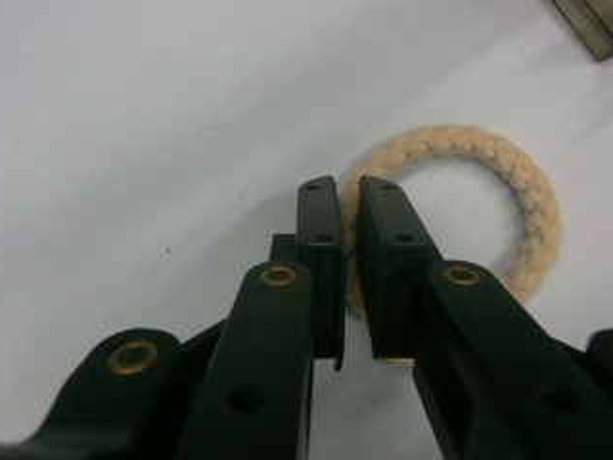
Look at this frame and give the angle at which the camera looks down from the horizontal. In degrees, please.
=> 81
